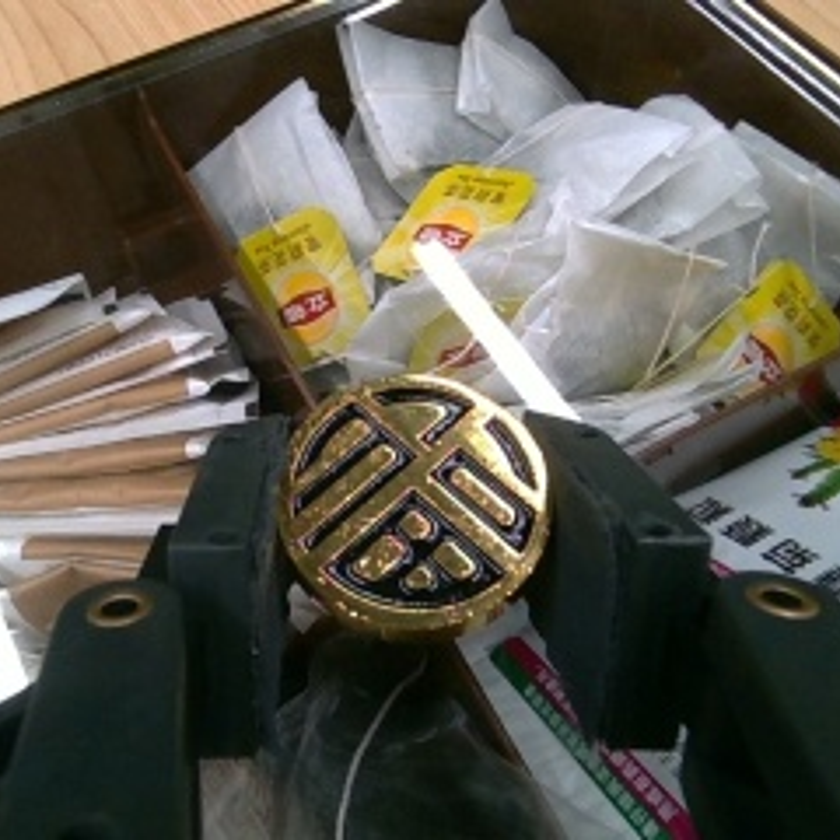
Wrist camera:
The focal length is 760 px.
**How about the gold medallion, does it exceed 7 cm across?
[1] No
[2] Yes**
[1]

